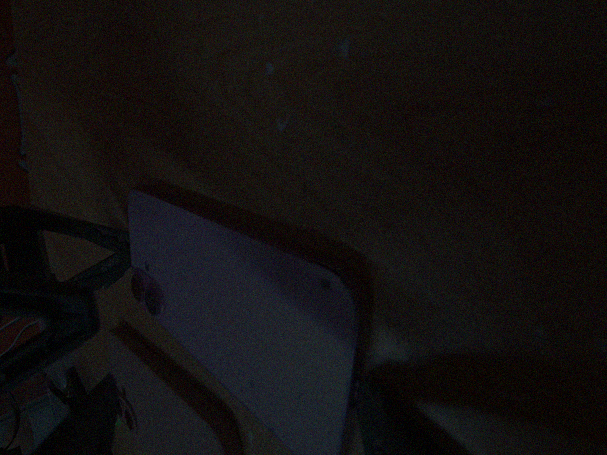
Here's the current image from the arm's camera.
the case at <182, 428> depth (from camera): 16.8 cm
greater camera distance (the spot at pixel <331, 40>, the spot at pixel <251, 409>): the spot at pixel <251, 409>
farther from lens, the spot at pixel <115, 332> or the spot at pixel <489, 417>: the spot at pixel <115, 332>
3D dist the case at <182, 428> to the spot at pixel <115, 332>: 9.9 cm
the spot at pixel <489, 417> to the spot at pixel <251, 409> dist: 8.3 cm
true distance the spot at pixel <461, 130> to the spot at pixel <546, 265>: 3.0 cm
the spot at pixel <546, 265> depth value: 7.4 cm
